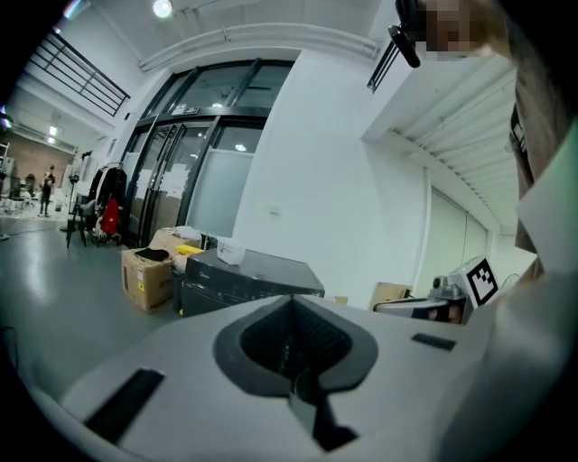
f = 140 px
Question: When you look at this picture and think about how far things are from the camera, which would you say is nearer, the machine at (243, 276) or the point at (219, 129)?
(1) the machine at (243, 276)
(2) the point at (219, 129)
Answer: 1

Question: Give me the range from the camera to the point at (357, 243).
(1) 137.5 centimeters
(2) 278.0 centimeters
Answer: 1

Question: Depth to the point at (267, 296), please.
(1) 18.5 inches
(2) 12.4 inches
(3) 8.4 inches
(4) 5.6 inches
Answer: 1

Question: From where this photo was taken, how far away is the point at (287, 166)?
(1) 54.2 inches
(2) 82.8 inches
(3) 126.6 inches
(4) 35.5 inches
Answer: 1

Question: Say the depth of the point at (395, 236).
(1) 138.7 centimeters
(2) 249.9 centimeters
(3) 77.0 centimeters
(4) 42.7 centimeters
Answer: 1

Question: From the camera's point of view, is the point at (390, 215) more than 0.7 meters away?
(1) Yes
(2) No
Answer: 1

